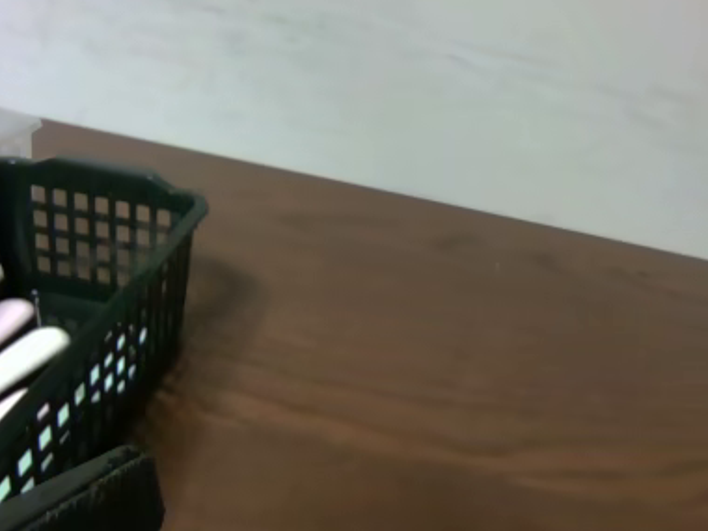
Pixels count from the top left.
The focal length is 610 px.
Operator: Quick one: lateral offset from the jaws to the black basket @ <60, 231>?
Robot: Left by 22.6 centimetres.
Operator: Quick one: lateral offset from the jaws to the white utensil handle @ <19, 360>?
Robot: Left by 21.9 centimetres.
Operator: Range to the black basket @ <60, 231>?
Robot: Around 35.7 centimetres.
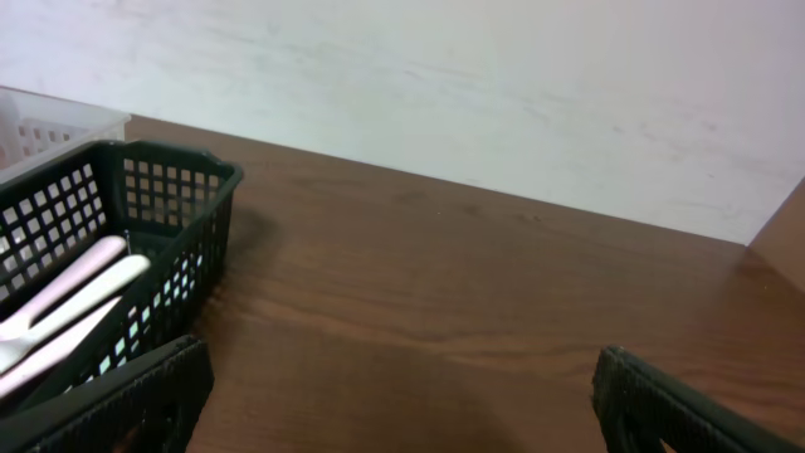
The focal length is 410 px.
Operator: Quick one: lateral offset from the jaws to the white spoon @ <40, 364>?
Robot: Left by 21.6 centimetres.
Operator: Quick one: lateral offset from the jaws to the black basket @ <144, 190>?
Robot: Left by 22.6 centimetres.
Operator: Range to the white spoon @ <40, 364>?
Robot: Around 24.3 centimetres.
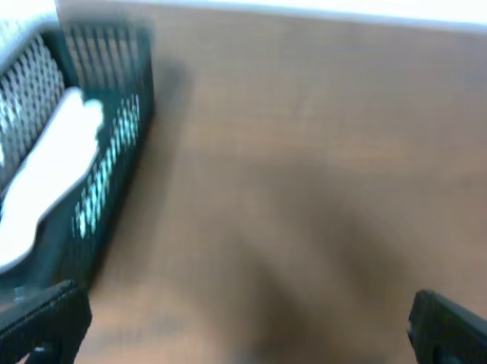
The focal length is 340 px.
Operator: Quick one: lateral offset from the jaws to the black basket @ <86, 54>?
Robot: Left by 18.2 centimetres.
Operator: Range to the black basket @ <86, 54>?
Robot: Around 38.3 centimetres.
